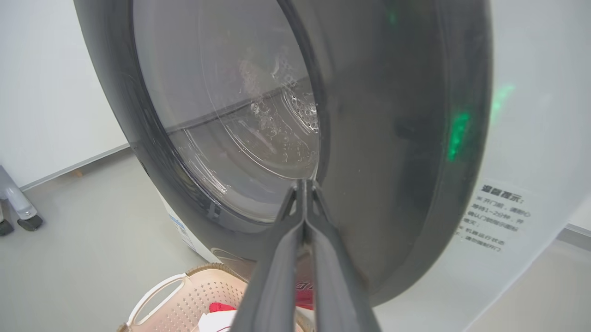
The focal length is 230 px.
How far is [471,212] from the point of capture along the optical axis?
0.12 meters

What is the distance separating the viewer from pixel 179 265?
561 mm

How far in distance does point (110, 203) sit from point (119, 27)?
69.1 cm

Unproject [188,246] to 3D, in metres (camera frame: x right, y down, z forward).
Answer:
(-0.278, 0.217, 0.599)

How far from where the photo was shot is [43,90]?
0.74 meters

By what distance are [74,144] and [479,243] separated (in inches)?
48.05

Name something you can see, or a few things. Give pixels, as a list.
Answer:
- door [393,139]

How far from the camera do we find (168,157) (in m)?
0.35

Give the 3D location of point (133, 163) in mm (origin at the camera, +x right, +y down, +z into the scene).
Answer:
(-662, -4, 933)

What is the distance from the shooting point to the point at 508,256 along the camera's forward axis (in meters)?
0.12

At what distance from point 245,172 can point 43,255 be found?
2.150 ft

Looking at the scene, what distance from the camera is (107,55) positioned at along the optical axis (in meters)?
0.28

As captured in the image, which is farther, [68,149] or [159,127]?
[68,149]

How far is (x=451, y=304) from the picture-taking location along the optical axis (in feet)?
0.50

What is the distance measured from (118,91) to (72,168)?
87.3cm

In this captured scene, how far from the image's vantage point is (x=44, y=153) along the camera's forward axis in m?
0.81

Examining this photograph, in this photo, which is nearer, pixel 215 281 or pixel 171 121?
pixel 171 121

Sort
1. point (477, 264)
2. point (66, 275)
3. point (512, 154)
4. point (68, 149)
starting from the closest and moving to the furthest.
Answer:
1. point (512, 154)
2. point (477, 264)
3. point (66, 275)
4. point (68, 149)
